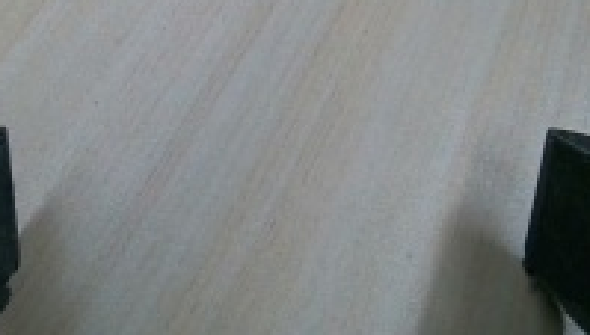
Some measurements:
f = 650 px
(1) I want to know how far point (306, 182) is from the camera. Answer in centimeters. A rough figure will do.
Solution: 11
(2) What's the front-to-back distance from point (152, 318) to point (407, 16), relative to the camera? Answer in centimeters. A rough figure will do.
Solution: 3
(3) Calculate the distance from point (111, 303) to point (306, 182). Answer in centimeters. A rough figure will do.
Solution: 4
